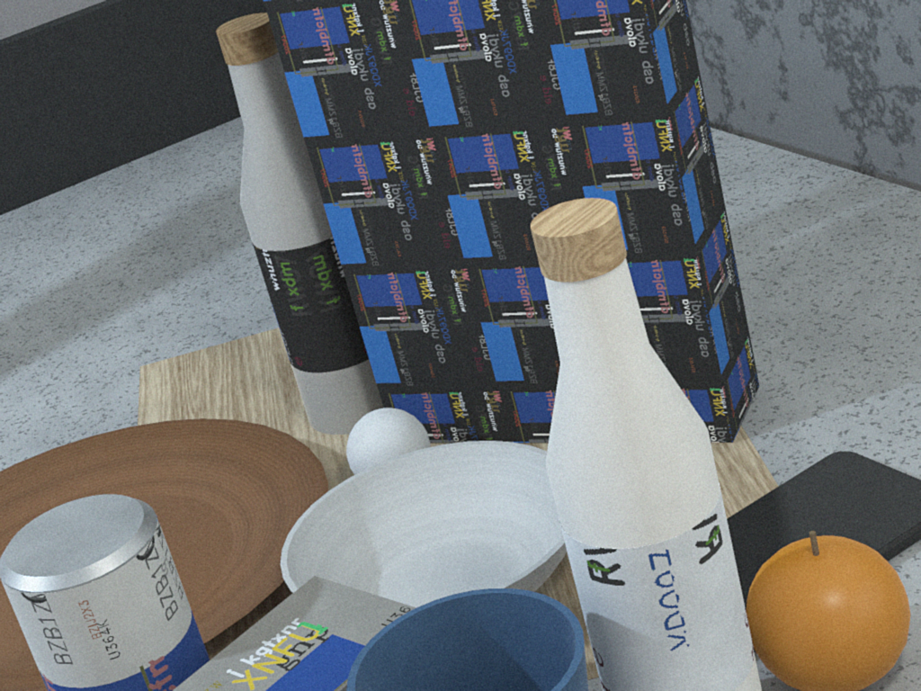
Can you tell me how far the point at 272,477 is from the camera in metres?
0.975

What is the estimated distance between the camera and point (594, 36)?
2.747ft

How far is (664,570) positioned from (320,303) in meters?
0.379

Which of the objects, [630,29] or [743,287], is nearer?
[630,29]

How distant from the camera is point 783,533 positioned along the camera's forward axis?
82.7cm

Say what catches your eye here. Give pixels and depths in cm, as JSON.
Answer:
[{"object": "bowl", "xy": [433, 525], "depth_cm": 90.3}]

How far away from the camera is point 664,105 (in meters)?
0.842

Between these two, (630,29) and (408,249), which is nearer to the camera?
(630,29)

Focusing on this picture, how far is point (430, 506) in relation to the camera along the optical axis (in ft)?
2.977

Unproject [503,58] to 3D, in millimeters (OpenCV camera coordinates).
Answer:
(20, -134, 860)

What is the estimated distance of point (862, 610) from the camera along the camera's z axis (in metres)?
0.702

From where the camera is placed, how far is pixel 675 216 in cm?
86.8

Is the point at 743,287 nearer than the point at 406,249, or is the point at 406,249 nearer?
the point at 406,249

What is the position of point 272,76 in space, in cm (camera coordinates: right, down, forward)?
(-9.7, -13.8, 95.2)

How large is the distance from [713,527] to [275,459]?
37.6cm

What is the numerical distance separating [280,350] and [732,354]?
333 millimetres

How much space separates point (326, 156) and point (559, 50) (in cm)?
14.3

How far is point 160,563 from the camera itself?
0.740 meters
